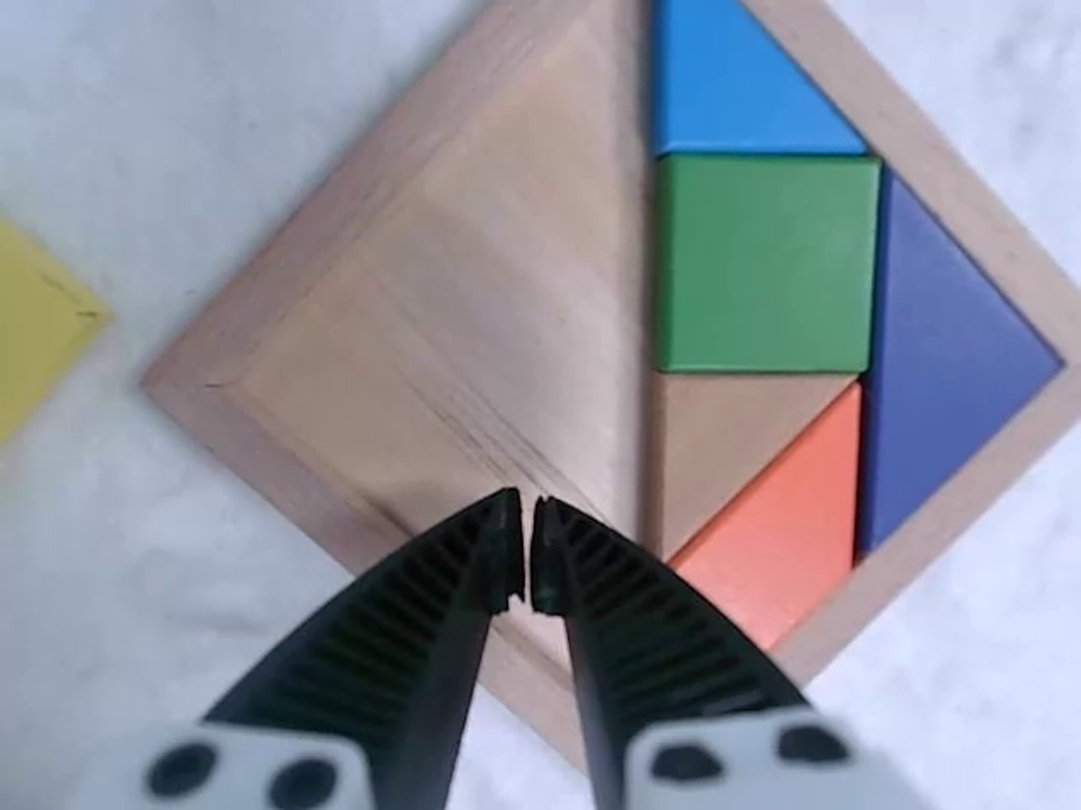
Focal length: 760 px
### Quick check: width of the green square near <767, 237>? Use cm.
3.5 cm

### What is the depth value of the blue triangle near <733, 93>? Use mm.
122 mm

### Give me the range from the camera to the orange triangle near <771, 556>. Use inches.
5.2 in

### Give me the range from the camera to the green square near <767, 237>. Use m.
0.125 m

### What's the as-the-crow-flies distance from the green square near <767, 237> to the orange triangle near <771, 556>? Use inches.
2.1 in

